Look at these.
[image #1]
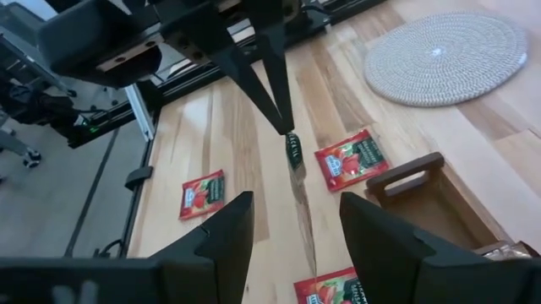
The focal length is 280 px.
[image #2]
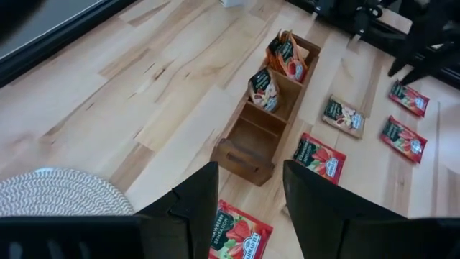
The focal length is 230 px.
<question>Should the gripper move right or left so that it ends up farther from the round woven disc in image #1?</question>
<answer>left</answer>
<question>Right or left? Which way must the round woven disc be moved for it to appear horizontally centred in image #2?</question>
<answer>right</answer>
